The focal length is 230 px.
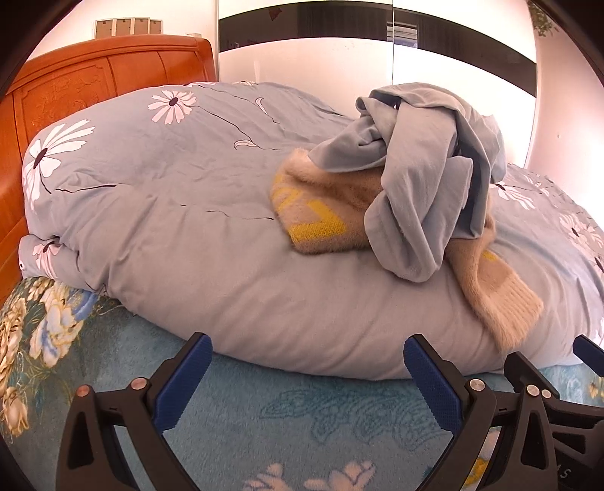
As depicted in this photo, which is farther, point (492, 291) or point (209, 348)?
point (492, 291)

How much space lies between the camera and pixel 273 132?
596 millimetres

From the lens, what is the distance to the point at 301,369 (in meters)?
0.153

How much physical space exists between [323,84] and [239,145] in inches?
35.07

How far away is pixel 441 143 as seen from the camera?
121 mm

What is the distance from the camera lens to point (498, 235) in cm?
22.3

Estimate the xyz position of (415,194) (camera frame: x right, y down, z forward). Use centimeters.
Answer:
(6.9, -4.4, 12.9)

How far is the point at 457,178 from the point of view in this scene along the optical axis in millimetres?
127

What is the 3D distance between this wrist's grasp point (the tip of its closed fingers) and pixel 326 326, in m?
0.026

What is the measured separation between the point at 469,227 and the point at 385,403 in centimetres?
16.4

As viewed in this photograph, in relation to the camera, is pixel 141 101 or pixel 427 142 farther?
pixel 141 101

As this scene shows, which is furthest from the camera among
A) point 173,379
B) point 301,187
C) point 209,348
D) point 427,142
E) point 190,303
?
point 301,187

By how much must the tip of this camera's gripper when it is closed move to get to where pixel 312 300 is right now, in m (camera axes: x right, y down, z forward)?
(0.005, -0.010, 0.032)

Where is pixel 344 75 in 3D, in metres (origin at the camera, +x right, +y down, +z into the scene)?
(0.218, -1.041, 0.939)

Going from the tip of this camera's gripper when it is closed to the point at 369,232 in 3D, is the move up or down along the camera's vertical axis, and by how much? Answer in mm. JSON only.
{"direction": "up", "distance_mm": 59}

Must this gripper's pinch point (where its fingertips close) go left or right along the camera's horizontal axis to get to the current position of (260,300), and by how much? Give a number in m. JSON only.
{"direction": "left", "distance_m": 0.031}

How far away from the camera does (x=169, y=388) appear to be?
2.46 inches

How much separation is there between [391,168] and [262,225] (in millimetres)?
135

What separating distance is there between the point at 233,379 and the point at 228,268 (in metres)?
0.088

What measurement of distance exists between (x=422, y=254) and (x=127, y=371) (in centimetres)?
27.1

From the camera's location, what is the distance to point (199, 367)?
8.8 centimetres

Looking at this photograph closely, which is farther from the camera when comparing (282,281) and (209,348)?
(282,281)

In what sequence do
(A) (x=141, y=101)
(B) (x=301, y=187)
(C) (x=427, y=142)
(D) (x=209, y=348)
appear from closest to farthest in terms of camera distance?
(D) (x=209, y=348) < (C) (x=427, y=142) < (B) (x=301, y=187) < (A) (x=141, y=101)

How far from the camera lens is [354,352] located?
14.5 cm

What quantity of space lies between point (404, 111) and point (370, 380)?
216 millimetres

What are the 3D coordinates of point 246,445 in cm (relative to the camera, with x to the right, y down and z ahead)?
(-4.1, 12.5, 12.2)

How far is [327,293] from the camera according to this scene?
16.7 centimetres
